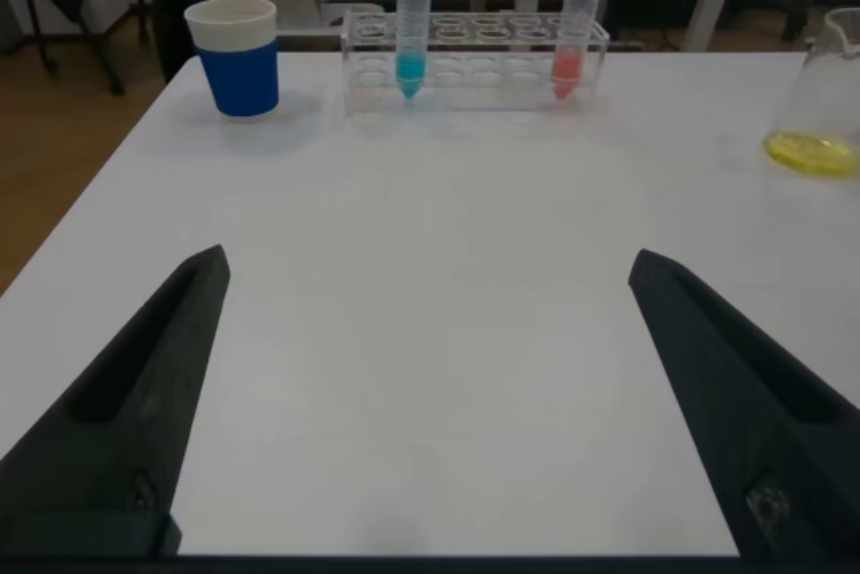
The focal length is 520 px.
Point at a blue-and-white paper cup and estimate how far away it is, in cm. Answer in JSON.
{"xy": [233, 29], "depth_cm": 41.9}
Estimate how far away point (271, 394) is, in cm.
26.8
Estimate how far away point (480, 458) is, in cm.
24.2
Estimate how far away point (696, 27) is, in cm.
169.3
